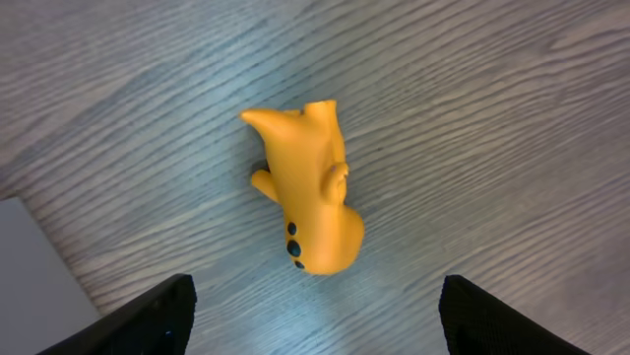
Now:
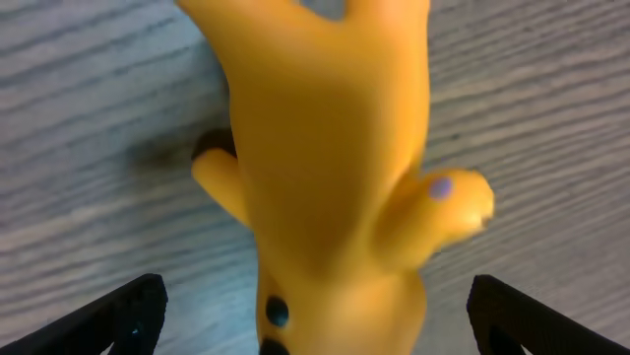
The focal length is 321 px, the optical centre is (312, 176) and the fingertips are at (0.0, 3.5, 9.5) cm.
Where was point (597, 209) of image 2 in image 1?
[480, 179]
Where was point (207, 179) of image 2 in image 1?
[258, 184]
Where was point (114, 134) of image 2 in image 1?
[215, 168]
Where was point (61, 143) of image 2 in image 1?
[194, 175]
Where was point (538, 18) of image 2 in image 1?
[411, 84]
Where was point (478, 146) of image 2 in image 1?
[394, 152]
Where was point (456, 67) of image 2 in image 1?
[372, 115]
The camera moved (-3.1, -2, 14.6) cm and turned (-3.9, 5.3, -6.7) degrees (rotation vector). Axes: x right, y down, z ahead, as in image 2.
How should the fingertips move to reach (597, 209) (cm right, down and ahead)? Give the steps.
Match in image 1: (480, 179)
Lens distortion: small
Without the rotation = (480, 179) rotated by (3.9, -5.3, 6.7) degrees = (444, 175)
Shift in x = 444 - 597 = -153 px
Pixels from centre = 444 - 312 = 132 px
Depth = (focal length × move right - pixels from centre × move ahead) / shift = (321 × (-3.1) - 132 × 14.6) / (-153) = (-995.1 - 1927.2) / (-153) = -2922.3 / (-153) = 19.1 cm
Right of the camera ≈ 17.2 cm
Down from the camera ≈ 2.0 cm
From the fingertips = (right, down, depth) - fingertips = (17.2, 2.0, 19.1) - (0.0, 3.5, 9.5) = (17.2, -1.5, 9.6) cm
Would closing now pinch that exact spot? no
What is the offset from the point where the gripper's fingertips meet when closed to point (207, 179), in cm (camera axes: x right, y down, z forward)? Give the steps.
Match in image 1: (258, 184)
Lens distortion: small
Without the rotation = (258, 184) rotated by (3.9, -5.3, 6.7) degrees = (228, 154)
Shift in y = 154 - 179 = -25 px
Pixels from centre = 154 - 176 = -22 px
Depth = (focal length × move down - pixels from centre × move ahead) / shift = (321 × (-2) - (-22) × 14.6) / (-25) = (-642 - (-321.2)) / (-25) = -320.8 / (-25) = 12.8 cm
Right of the camera = (x - centre x) × depth / focal length = (207 - 312) × 12.8 / 321 = -4.2 cm
Down from the camera = (y - centre y) × depth / focal length = (179 - 176) × 12.8 / 321 = 0.1 cm
From the fingertips = (right, down, depth) - fingertips = (-4.2, 0.1, 12.8) - (0.0, 3.5, 9.5) = (-4.2, -3.4, 3.3) cm
Would closing now pinch that exact spot? no
